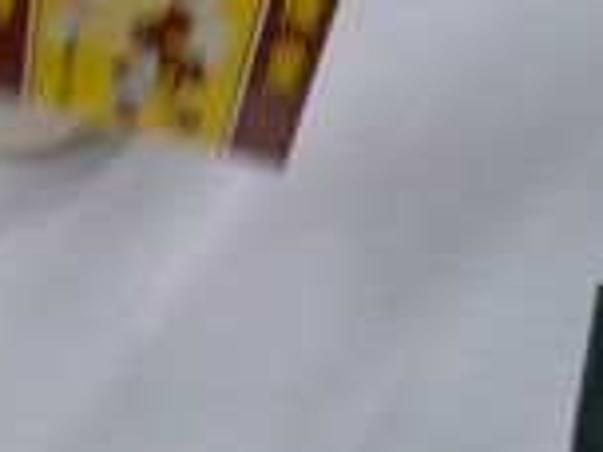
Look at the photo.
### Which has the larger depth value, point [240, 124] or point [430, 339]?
Point [430, 339].

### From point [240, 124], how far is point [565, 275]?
About 9.2 centimeters.

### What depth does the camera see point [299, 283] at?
About 21.4 centimeters.

